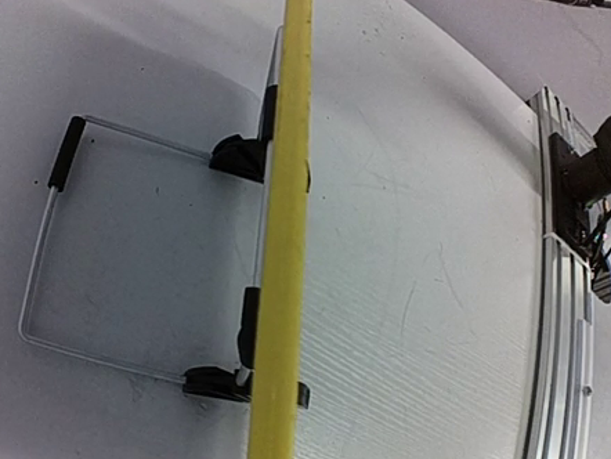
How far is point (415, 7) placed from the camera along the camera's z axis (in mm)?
653

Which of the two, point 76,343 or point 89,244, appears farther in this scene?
point 89,244

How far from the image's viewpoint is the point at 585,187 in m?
0.542

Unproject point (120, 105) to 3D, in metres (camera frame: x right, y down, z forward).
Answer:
(-0.132, -0.091, 0.315)

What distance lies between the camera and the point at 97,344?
23.9 cm

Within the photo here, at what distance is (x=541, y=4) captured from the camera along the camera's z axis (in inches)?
23.14

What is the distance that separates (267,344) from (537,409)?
41.8 cm

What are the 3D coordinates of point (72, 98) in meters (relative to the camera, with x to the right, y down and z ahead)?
(-0.163, -0.095, 0.298)

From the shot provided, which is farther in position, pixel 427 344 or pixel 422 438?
pixel 427 344

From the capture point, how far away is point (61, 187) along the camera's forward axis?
0.857 feet

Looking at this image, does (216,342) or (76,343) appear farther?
(216,342)

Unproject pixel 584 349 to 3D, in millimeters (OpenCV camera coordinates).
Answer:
(307, 124, 444)

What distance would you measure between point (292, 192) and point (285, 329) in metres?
0.021

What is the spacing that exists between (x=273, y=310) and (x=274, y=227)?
1.3cm

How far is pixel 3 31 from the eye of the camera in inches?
11.53

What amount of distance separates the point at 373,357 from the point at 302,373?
0.198 ft

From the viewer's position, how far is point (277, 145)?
0.077m

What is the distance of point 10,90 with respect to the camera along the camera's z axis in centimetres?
27.6

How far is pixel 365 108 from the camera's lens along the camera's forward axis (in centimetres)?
44.7

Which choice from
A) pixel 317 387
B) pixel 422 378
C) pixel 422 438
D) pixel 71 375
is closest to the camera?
pixel 71 375

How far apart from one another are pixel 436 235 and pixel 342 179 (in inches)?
4.05

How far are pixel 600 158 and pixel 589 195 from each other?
0.056 metres

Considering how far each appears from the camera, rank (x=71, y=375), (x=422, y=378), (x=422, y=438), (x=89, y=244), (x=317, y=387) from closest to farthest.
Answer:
(x=71, y=375) < (x=89, y=244) < (x=317, y=387) < (x=422, y=438) < (x=422, y=378)
